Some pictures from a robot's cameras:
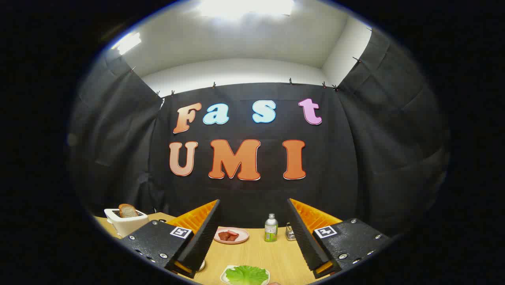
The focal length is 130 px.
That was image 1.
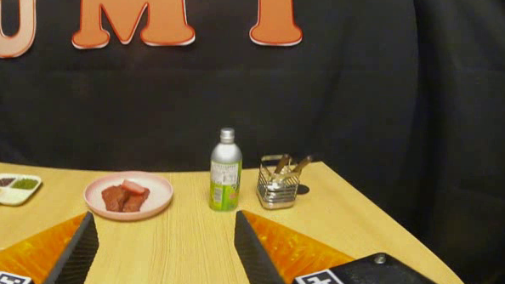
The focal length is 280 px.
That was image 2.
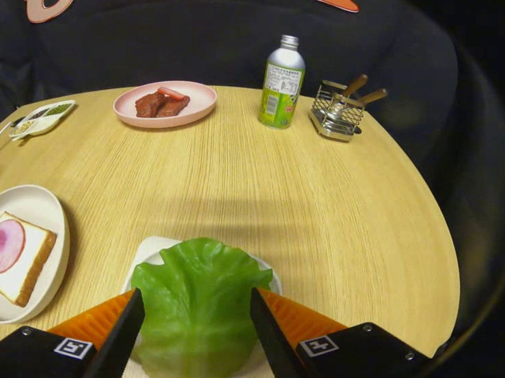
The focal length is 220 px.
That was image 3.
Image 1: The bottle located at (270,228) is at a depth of 18.8 inches.
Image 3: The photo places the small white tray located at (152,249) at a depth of 7.7 inches.
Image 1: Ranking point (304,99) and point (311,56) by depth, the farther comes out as point (311,56).
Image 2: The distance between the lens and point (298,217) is 22.0 inches.
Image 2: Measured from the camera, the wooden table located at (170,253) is 16.9 inches away.
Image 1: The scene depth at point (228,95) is 46.5 inches.
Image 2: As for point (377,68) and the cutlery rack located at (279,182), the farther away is point (377,68).
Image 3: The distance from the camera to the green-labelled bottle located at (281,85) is 12.6 inches.
